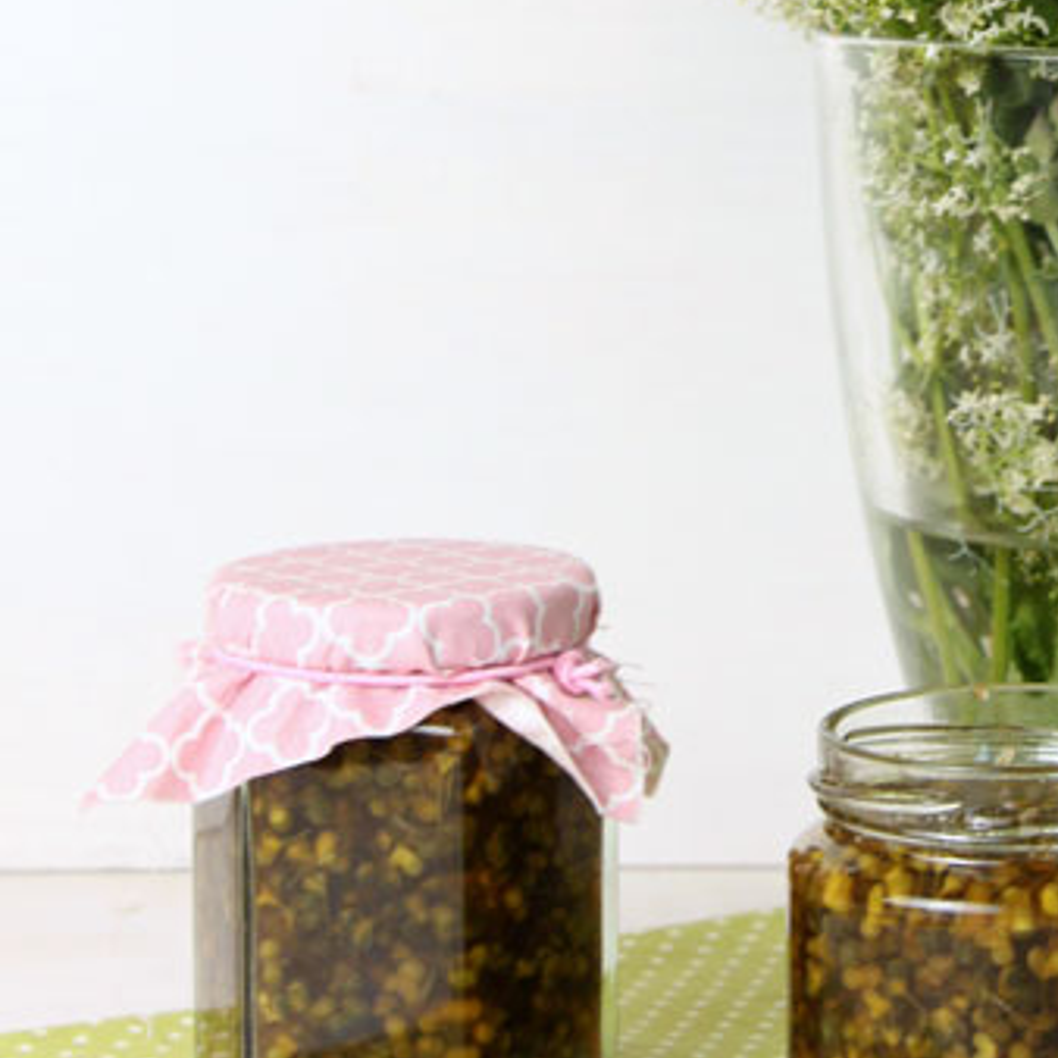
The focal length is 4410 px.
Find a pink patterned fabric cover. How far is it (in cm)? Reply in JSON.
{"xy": [417, 662], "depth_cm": 71.9}
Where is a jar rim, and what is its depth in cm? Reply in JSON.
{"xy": [1018, 765], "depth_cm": 73.2}
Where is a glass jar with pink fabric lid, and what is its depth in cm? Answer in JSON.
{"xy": [402, 849], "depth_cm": 71.9}
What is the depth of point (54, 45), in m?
0.927
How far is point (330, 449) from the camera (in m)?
0.930
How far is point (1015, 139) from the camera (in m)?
0.771
